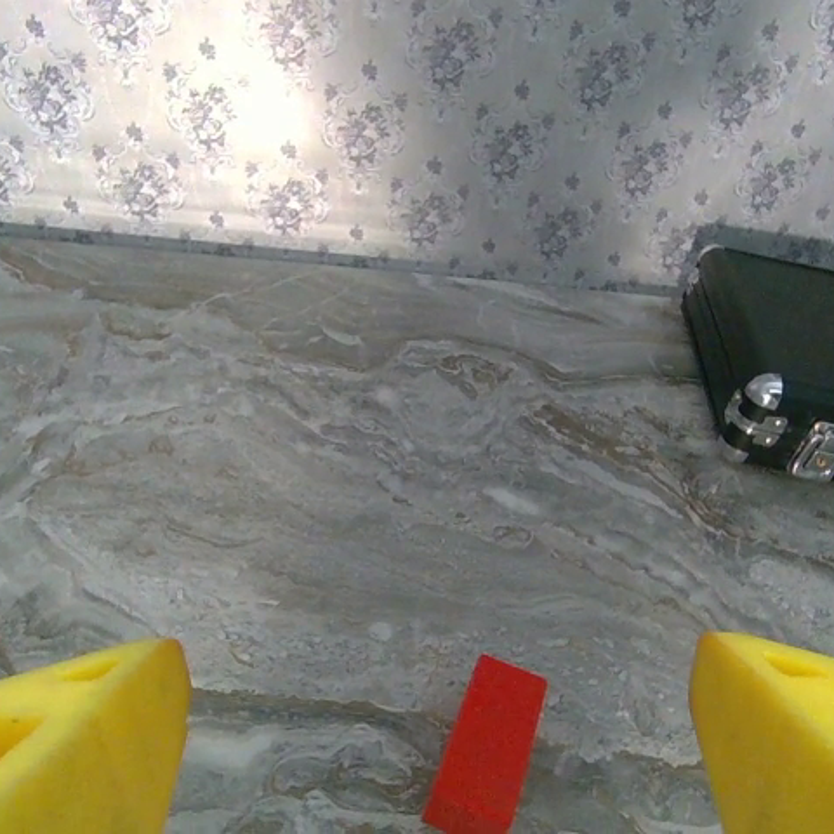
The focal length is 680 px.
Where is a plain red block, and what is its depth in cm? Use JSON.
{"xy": [485, 744], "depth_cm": 25.2}
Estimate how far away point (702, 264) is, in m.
0.54
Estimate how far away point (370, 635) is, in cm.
31.4
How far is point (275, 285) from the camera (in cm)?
52.8
